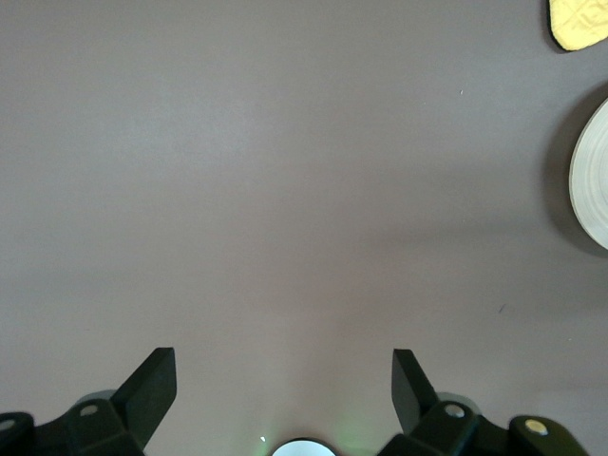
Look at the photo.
The photo places pixel (531, 313) at a depth of 65.3 cm.
From where the picture was taken, pixel (161, 389) is about 13.8 cm away.
Between pixel (591, 242) and pixel (60, 401), the object deeper in the scene is pixel (60, 401).
From where the picture was taken, pixel (22, 22) is about 58.0 cm away.
